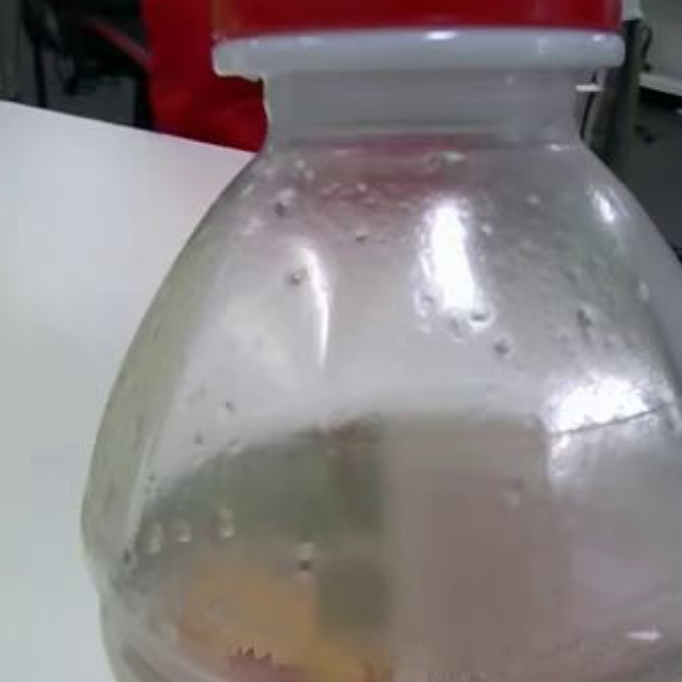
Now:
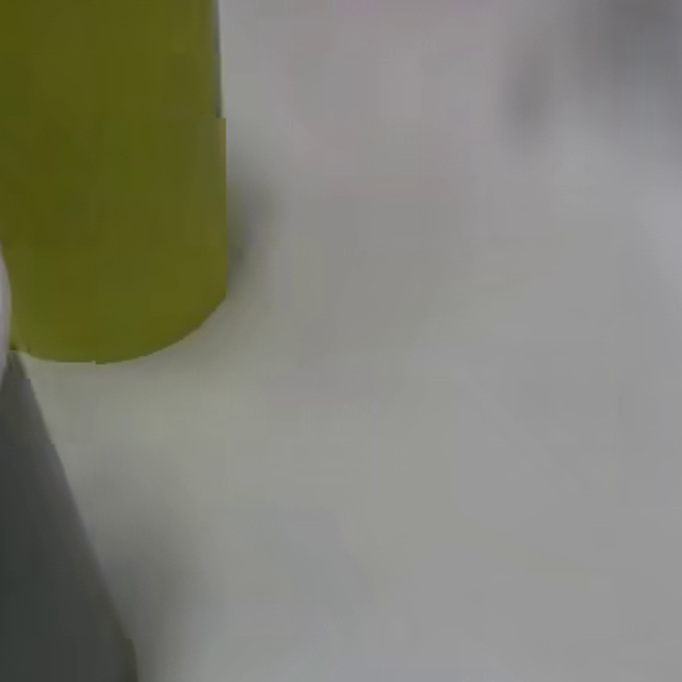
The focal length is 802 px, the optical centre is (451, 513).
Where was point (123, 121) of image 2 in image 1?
out of view
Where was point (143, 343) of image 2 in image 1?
out of view
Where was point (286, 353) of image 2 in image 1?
out of view
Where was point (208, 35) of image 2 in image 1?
out of view
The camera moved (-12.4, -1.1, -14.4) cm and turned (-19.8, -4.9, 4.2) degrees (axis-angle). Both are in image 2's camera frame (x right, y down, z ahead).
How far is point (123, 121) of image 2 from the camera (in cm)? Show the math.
In image 1: out of view, so can't triangulate
Depth ≈ 34.7 cm
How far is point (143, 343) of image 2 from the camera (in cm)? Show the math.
In image 1: out of view, so can't triangulate
Depth ≈ 46.2 cm
